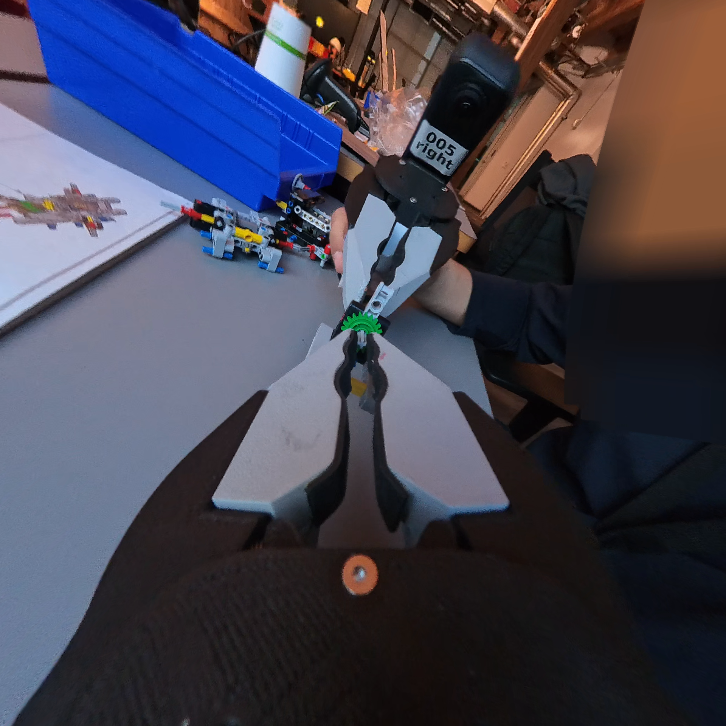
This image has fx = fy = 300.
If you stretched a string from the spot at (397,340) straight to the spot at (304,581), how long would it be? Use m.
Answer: 0.286
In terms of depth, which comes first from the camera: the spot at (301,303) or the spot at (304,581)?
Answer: spot at (304,581)
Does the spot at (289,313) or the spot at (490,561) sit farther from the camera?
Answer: spot at (289,313)
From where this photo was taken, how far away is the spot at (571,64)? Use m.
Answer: 4.797
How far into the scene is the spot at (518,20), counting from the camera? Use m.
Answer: 4.478
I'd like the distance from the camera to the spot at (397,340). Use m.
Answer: 0.325
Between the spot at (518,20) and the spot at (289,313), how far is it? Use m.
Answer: 6.944
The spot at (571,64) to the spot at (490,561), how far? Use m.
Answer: 7.458
